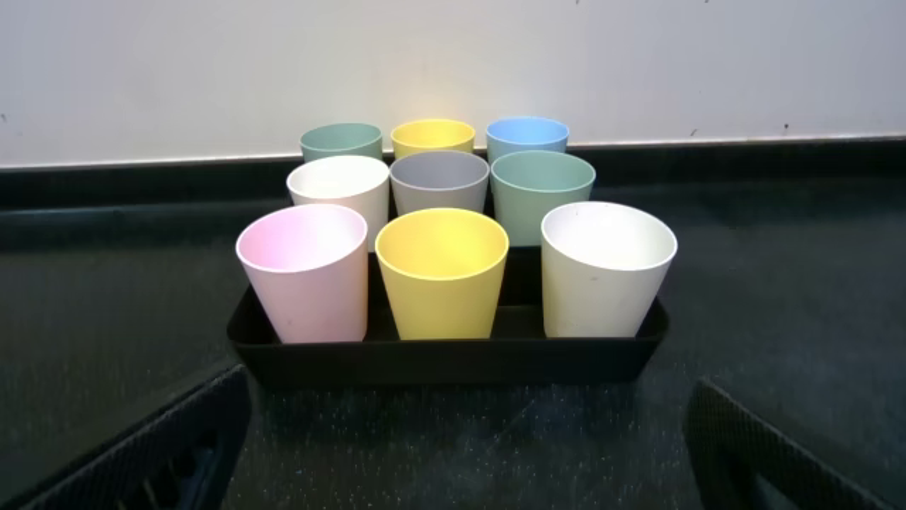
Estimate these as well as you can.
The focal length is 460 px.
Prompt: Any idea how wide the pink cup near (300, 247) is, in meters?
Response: 0.068

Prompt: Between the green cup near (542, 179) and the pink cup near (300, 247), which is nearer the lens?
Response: pink cup

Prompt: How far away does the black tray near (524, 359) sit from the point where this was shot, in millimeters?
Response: 271

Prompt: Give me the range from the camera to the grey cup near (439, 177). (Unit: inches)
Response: 14.6

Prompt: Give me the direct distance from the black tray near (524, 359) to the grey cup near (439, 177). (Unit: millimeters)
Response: 167

